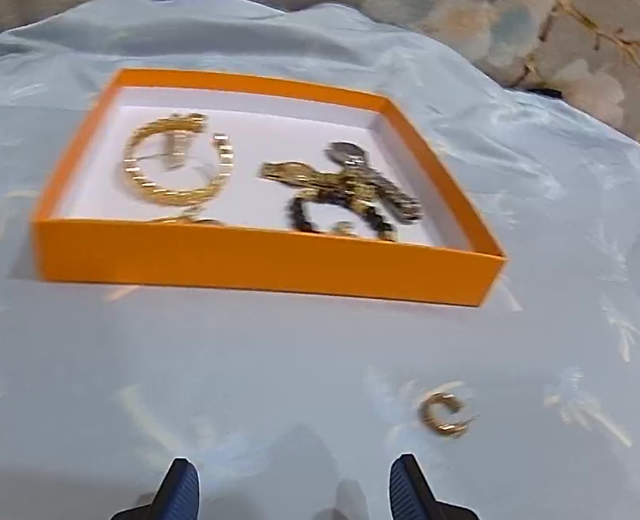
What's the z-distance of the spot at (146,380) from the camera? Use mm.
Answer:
153
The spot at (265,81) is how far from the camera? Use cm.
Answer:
34.6
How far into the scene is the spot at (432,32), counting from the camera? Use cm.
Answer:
47.8
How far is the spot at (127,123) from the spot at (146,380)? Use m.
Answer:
0.221
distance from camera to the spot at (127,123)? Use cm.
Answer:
30.8
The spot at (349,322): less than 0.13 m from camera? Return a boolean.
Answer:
false
